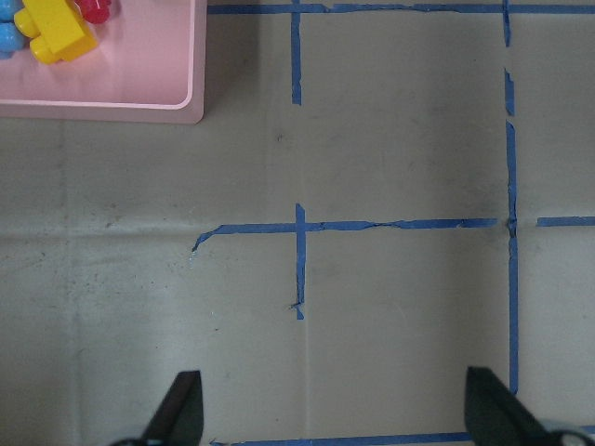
Estimate the distance between the fingertips and the yellow block near (x=60, y=34). Report lengths in cm. 43.9 cm
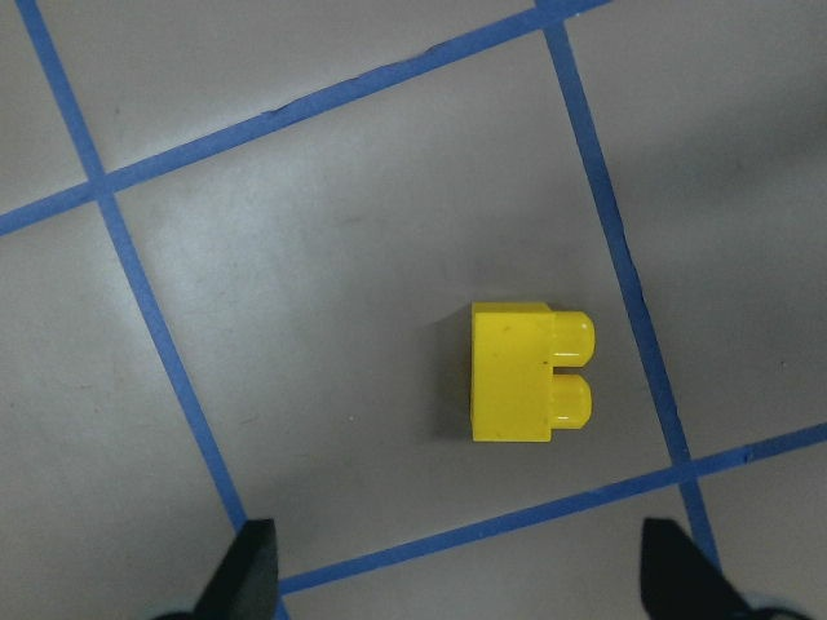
Estimate the distance between the fingertips and the yellow block near (x=521, y=341). Report lengths in cm. 12.9 cm
